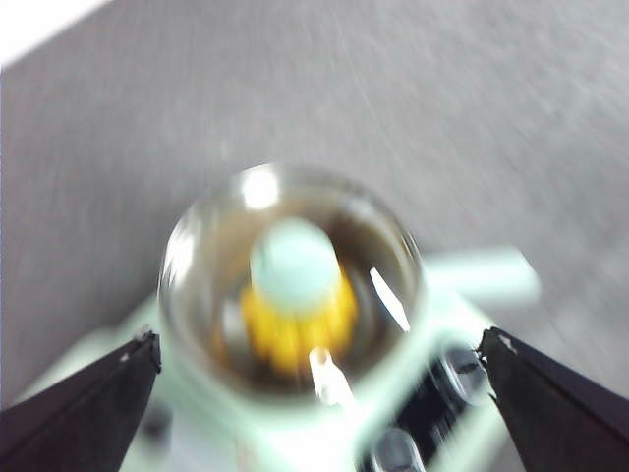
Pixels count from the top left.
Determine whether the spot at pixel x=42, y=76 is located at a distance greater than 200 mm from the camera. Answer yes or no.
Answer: Yes
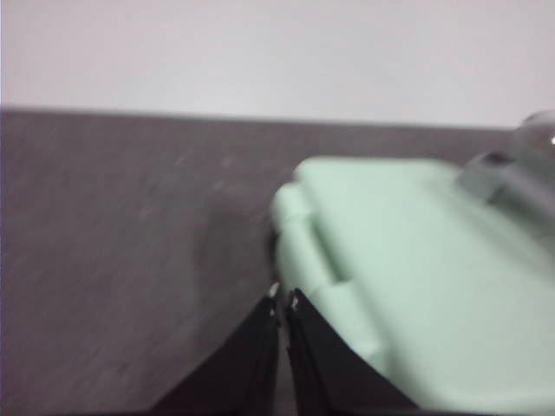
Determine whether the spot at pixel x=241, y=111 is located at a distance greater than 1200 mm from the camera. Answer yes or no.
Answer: No
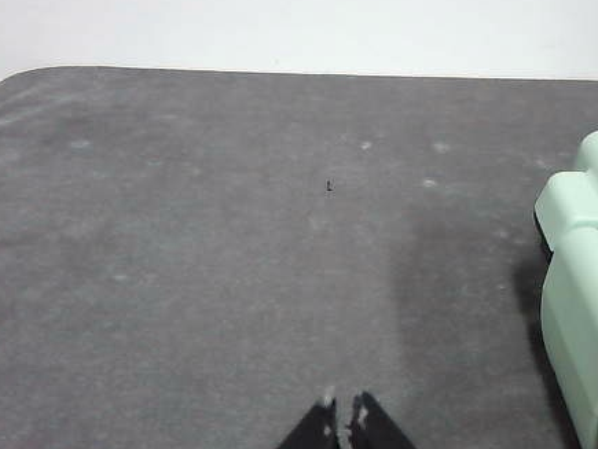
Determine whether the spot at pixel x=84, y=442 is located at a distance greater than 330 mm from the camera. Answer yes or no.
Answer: No
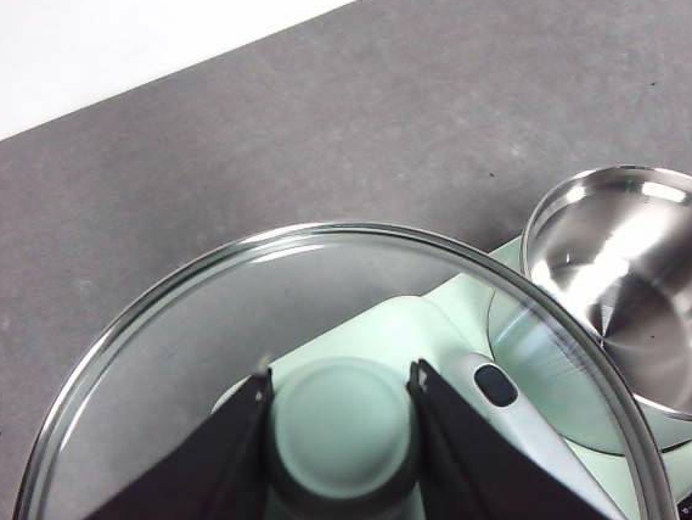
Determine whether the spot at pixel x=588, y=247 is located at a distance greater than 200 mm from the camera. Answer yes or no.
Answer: Yes
